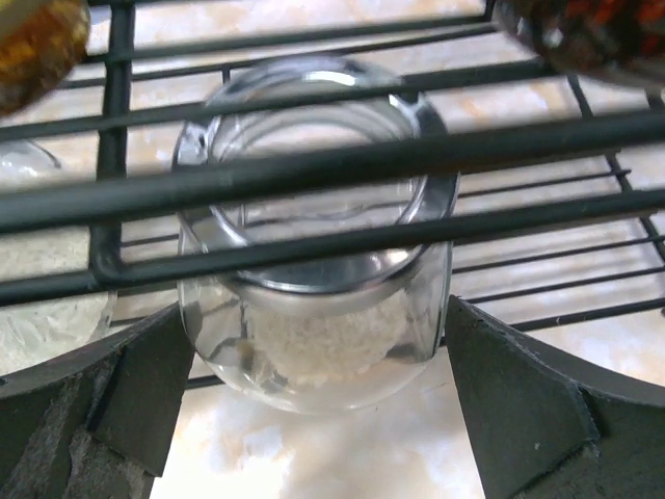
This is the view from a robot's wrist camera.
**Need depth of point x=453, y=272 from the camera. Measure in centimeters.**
20.8

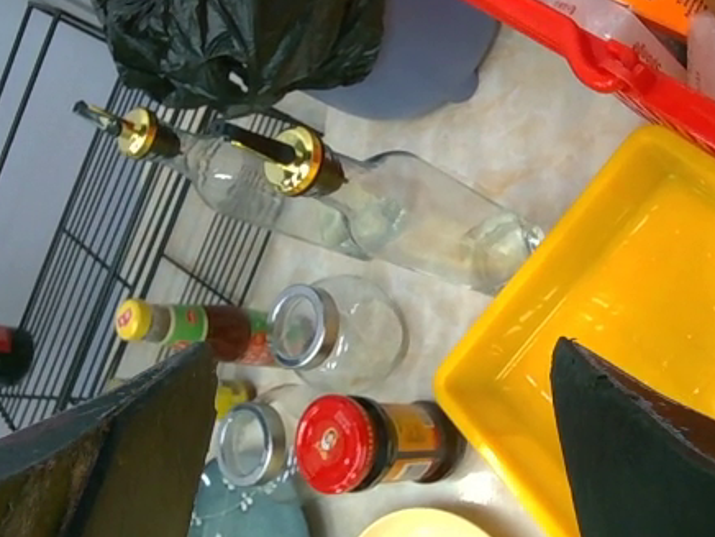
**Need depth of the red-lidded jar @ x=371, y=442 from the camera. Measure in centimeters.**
42.4

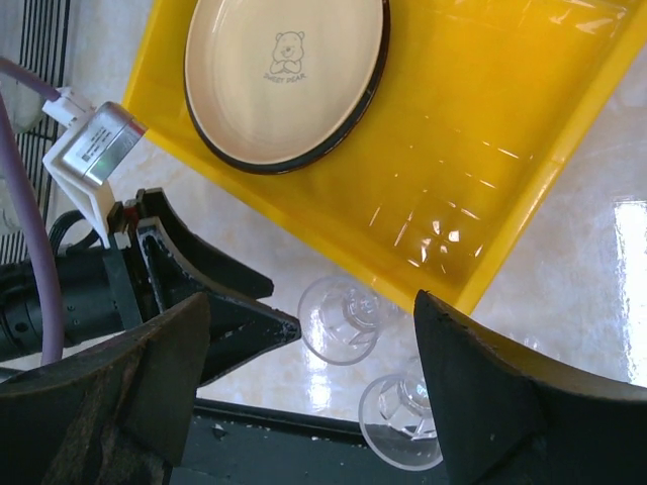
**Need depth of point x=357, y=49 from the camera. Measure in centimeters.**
30.8

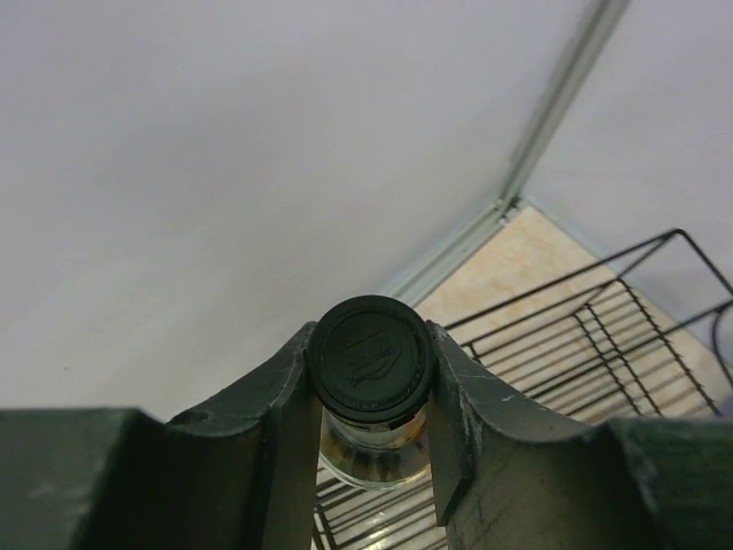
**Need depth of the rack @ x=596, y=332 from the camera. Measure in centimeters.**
64.5

